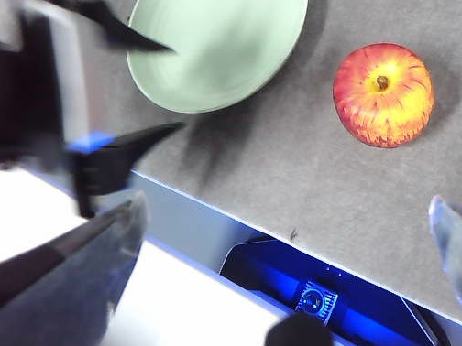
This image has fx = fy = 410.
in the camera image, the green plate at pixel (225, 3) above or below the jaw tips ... above
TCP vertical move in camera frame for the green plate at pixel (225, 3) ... up
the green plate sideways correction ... left by 70 millimeters
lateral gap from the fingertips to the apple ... right by 61 millimeters
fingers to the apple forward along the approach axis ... 150 millimeters
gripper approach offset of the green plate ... 337 millimeters
